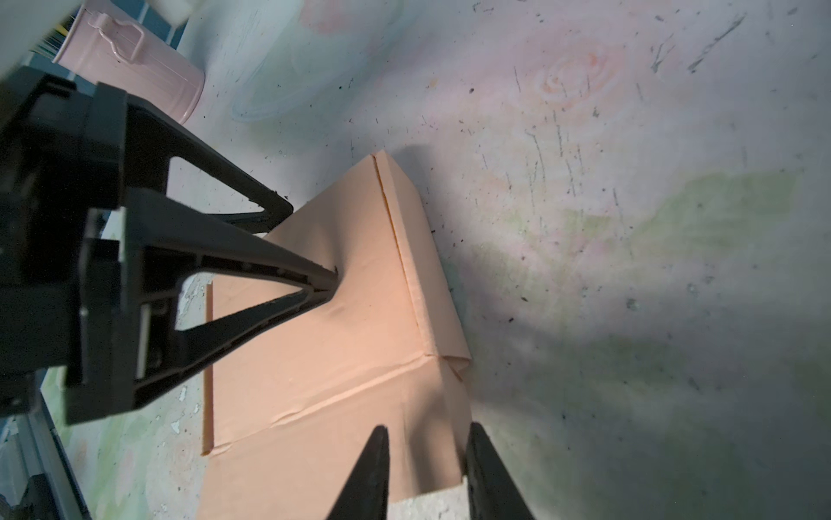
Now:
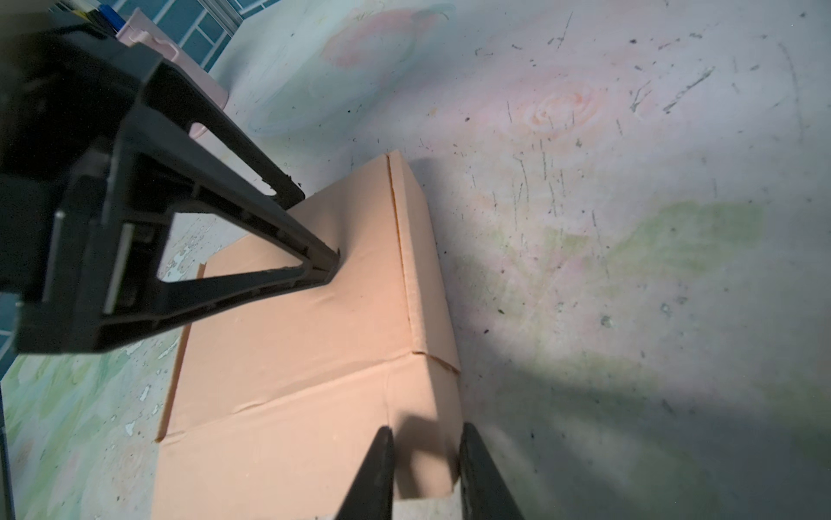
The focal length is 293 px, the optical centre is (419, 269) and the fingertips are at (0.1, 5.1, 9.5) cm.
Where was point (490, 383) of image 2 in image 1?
[519, 369]
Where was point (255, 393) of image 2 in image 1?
[288, 403]
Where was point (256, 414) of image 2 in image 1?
[292, 422]
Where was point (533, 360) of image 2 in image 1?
[561, 345]
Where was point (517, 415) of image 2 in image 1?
[547, 398]
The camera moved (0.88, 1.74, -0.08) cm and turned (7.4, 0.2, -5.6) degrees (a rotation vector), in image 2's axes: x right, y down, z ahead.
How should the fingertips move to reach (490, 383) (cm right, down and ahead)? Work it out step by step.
In image 1: (519, 369)
Lens distortion: small
Corrected for the turn = (519, 369) rotated by (-7.4, -0.2, 5.6) degrees = (511, 423)
Disparity in y = 423 - 383 = 40 px
Pixels from centre = 423 - 269 = 154 px
Depth = (focal length · move down - pixels from centre · move ahead) / disparity = (293 · 1.74 - 154 · (-0.08)) / 40 = (509.82 - (-12.32)) / 40 = 522.14 / 40 = 13.1 cm
Right of the camera ≈ 3.2 cm
Down from the camera ≈ 4.7 cm
From the fingertips = (right, down, depth) - fingertips = (3.2, 4.7, 13.1) - (0.1, 5.1, 9.5) = (3.1, -0.4, 3.6) cm
Between the fingers? no
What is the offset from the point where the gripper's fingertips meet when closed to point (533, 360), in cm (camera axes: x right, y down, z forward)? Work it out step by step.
In image 1: (561, 345)
Lens distortion: small
Corrected for the turn = (561, 345) rotated by (-7.4, -0.2, 5.6) degrees = (556, 401)
Disparity in y = 401 - 360 = 41 px
Pixels from centre = 401 - 269 = 132 px
Depth = (focal length · move down - pixels from centre · move ahead) / disparity = (293 · 1.74 - 132 · (-0.08)) / 41 = (509.82 - (-10.56)) / 41 = 520.38 / 41 = 12.7 cm
Right of the camera ≈ 5.0 cm
Down from the camera ≈ 3.7 cm
From the fingertips = (right, down, depth) - fingertips = (5.0, 3.7, 12.7) - (0.1, 5.1, 9.5) = (4.9, -1.4, 3.2) cm
Between the fingers? no
